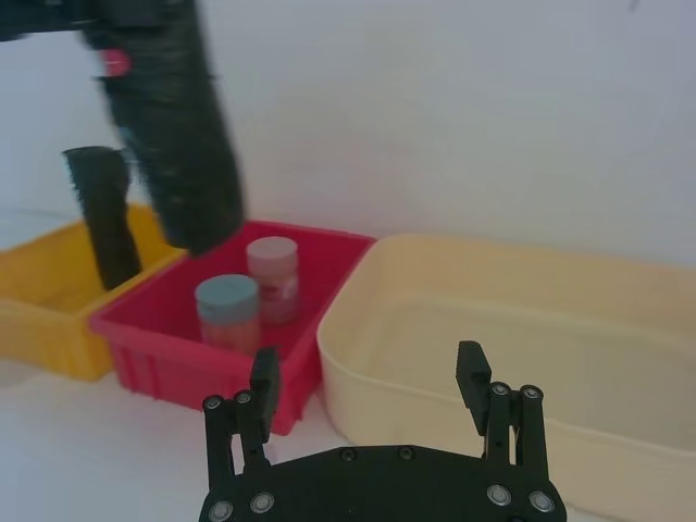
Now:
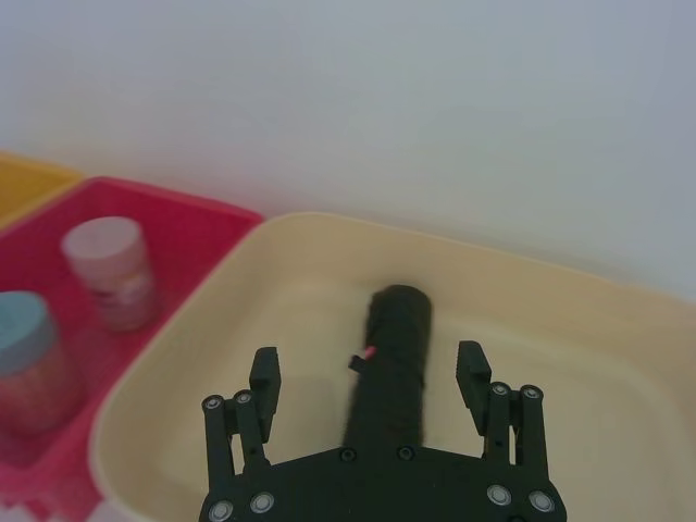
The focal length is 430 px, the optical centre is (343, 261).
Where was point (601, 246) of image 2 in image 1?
[644, 242]
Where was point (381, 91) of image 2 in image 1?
[477, 152]
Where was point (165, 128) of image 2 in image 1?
[311, 193]
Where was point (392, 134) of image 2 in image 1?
[484, 179]
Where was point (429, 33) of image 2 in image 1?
[509, 113]
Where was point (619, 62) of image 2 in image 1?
[633, 119]
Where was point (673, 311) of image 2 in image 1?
out of view
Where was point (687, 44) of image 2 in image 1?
[672, 106]
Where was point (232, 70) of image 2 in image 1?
[370, 147]
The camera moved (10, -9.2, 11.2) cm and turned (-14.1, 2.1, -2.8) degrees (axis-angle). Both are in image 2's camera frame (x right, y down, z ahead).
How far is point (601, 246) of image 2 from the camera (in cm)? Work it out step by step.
In image 1: (644, 242)
Lens distortion: small
Without the rotation = (644, 242) rotated by (14.1, -2.1, 2.8) degrees = (635, 149)
Shift in y = 149 - 246 = -97 px
Pixels from centre = 149 - 261 = -112 px
Depth = (focal length * move down - pixels from centre * move ahead) / shift = (430 * (-9.2) - (-112) * 11.2) / (-97) = (-3956 - (-1254.4)) / (-97) = -2701.6 / (-97) = 27.9 cm
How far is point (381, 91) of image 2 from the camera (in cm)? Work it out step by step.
In image 1: (477, 152)
Lens distortion: small
Without the rotation = (477, 152) rotated by (14.1, -2.1, 2.8) degrees = (480, 39)
Shift in x = 480 - 381 = 99 px
Pixels from centre = 480 - 343 = 137 px
Depth = (focal length * move right - pixels from centre * move ahead) / shift = (430 * 10 - 137 * 11.2) / 99 = (4300 - 1534.4) / 99 = 2765.6 / 99 = 27.9 cm
